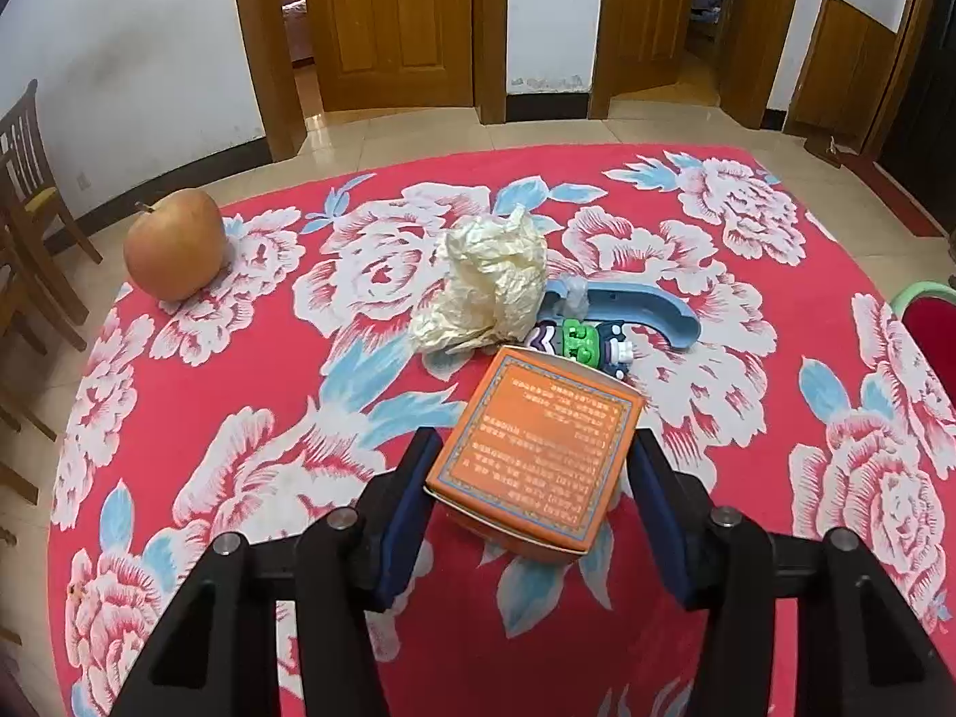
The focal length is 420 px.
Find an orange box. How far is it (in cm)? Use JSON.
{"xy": [542, 456], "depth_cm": 10.1}
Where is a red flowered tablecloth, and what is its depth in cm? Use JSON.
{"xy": [273, 398], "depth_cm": 15.8}
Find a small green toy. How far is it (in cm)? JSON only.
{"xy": [583, 347], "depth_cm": 16.2}
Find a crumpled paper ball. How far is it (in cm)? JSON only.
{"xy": [495, 289], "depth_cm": 14.0}
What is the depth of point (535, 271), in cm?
14.7
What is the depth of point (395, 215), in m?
0.24
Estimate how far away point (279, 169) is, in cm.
133.4
